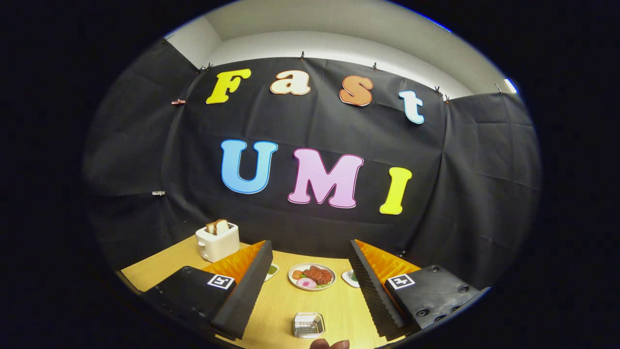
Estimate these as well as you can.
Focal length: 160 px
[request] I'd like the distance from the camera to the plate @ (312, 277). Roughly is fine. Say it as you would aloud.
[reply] Fifty-four centimetres.
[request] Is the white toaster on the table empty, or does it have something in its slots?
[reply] It has bread in it
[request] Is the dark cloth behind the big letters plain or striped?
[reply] Plain
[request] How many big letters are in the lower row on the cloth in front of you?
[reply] Three
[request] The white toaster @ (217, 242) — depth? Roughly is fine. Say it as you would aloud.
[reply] Fifty-three centimetres.
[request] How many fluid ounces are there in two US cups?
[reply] There are 16 US fluid ounces in two US cups.
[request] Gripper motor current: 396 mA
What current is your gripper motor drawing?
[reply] My gripper motor is drawing 396 mA.
